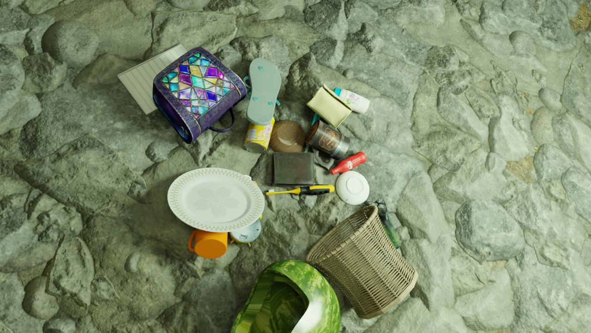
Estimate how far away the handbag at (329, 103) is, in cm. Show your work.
Edge pixels: (315, 94), (344, 119)
Real span ~ 11.6 cm
Apparent span = sqrt((344 - 315)**2 + (119 - 94)**2) = 38 px
Focal length ~ 420 px
Distance = focal length * real span / apparent span = 420 * 11.6 / 38 = 128.2 cm
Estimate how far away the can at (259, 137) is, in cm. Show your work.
Edge pixels: (273, 117), (263, 152)
Real span ~ 10.3 cm
Apparent span = sqrt((273 - 263)**2 + (152 - 117)**2) = 36 px
Distance = focal length * real span / apparent span = 420 * 10.3 / 36 = 120.2 cm
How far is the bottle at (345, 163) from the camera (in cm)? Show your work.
Edge pixels: (330, 173), (365, 155)
Real span ~ 11.7 cm
Apparent span = sqrt((365 - 330)**2 + (173 - 155)**2) = 39 px
Distance = focal length * real span / apparent span = 420 * 11.7 / 39 = 126.0 cm
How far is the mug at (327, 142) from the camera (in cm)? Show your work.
Edge pixels: (308, 130), (346, 152)
Real span ~ 12.7 cm
Apparent span = sqrt((346 - 308)**2 + (152 - 130)**2) = 44 px
Distance = focal length * real span / apparent span = 420 * 12.7 / 44 = 121.2 cm
